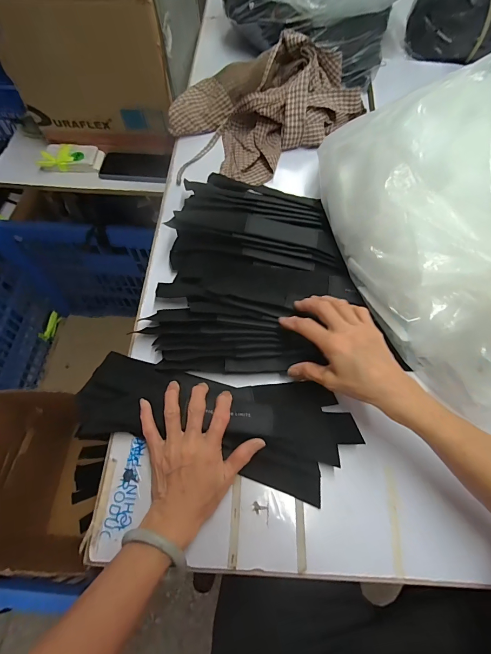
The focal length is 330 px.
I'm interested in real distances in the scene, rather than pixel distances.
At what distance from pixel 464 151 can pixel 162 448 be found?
0.457 meters

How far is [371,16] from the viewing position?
2.167 feet

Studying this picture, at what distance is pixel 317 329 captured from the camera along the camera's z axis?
36.6 centimetres

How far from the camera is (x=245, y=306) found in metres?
0.437

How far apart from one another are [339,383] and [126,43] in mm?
640

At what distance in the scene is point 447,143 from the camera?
0.360 m

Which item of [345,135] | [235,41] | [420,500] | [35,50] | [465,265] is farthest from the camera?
[235,41]

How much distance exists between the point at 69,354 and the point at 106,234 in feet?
1.785

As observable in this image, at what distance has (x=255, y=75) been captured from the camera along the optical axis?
61.8cm

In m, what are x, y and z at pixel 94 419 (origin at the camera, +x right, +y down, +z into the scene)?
(-0.193, 0.118, 0.422)

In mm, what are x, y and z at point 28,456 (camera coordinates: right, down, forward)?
(-581, 347, 886)

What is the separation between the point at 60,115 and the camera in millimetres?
666

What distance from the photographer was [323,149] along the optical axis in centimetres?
50.2

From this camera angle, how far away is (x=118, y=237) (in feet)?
2.988

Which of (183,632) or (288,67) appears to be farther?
(183,632)

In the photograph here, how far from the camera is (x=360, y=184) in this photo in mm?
433

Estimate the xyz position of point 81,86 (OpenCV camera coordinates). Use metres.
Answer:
(-0.306, -0.451, 0.619)

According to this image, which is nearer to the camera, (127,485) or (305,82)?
(127,485)

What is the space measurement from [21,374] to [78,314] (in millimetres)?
284

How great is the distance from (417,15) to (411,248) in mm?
715

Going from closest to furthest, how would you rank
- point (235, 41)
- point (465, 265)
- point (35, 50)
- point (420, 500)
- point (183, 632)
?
point (465, 265), point (420, 500), point (35, 50), point (235, 41), point (183, 632)

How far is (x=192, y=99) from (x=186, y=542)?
713mm
